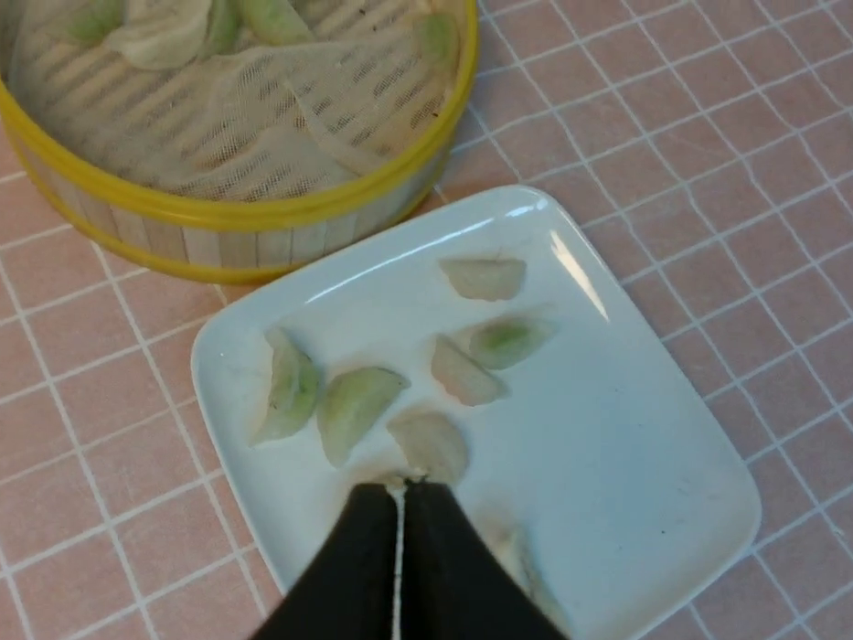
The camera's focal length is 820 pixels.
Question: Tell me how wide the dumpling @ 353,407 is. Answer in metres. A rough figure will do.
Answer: 0.03 metres

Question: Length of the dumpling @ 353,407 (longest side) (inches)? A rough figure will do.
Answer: 2 inches

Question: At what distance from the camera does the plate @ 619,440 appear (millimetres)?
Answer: 439 millimetres

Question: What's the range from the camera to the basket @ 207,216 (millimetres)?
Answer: 383 millimetres

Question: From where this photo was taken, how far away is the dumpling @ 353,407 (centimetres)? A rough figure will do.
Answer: 41 centimetres

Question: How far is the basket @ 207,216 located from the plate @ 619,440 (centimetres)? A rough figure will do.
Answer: 24 centimetres

